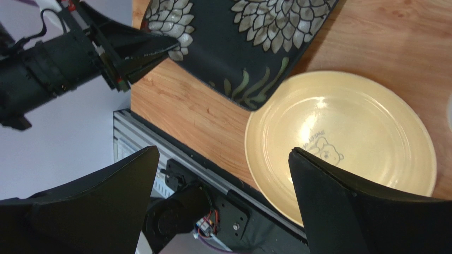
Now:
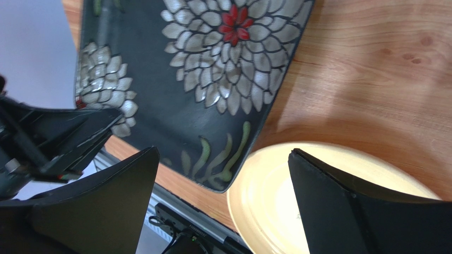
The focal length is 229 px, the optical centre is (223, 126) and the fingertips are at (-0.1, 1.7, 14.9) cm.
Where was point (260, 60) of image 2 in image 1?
[305, 13]
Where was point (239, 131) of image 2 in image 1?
[278, 65]
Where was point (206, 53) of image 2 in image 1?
[263, 3]
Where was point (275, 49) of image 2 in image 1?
[319, 4]
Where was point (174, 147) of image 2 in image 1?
[218, 75]
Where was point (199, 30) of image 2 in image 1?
out of view
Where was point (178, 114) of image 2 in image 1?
[228, 49]
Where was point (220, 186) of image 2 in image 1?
[254, 106]
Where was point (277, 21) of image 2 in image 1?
out of view
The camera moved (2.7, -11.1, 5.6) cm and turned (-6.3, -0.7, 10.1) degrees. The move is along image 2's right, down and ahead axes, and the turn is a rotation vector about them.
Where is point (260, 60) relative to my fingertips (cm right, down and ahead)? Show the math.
Same point in image 1: (305, 13)
Lens distortion: small
With the camera's turn undone = (305, 13) rotated by (6.3, 0.7, -10.1) degrees = (289, -35)
Disparity in y = -35 - 60 = -95 px
Pixels from centre = -35 - 126 = -161 px
Depth = (focal length · move down - pixels from centre · move ahead) / disparity = (229 · (-11.1) - (-161) · 5.6) / (-95) = (-2541.9 - (-901.6)) / (-95) = -1640.3 / (-95) = 17.3 cm
Right of the camera = (x - centre x) · depth / focal length = (260 - 223) · 17.3 / 229 = 2.8 cm
Down from the camera = (y - centre y) · depth / focal length = (60 - 126) · 17.3 / 229 = -5.0 cm
From the fingertips = (right, down, depth) - fingertips = (2.8, -5.0, 17.3) - (-0.1, 1.7, 14.9) = (2.9, -6.7, 2.4) cm
Is that point where the fingertips would close? no
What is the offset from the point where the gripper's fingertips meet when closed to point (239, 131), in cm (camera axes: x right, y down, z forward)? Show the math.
Same point in image 1: (278, 65)
Lens distortion: small
With the camera's turn undone = (278, 65) rotated by (6.3, 0.7, -10.1) degrees = (269, 28)
Disparity in y = 28 - 131 = -103 px
Pixels from centre = 28 - 126 = -98 px
Depth = (focal length · move down - pixels from centre · move ahead) / disparity = (229 · (-11.1) - (-98) · 5.6) / (-103) = (-2541.9 - (-548.8)) / (-103) = -1993.1 / (-103) = 19.4 cm
Right of the camera = (x - centre x) · depth / focal length = (239 - 223) · 19.4 / 229 = 1.4 cm
Down from the camera = (y - centre y) · depth / focal length = (131 - 126) · 19.4 / 229 = 0.4 cm
From the fingertips = (right, down, depth) - fingertips = (1.4, 0.4, 19.4) - (-0.1, 1.7, 14.9) = (1.5, -1.3, 4.5) cm
Is that point where the fingertips would close? no
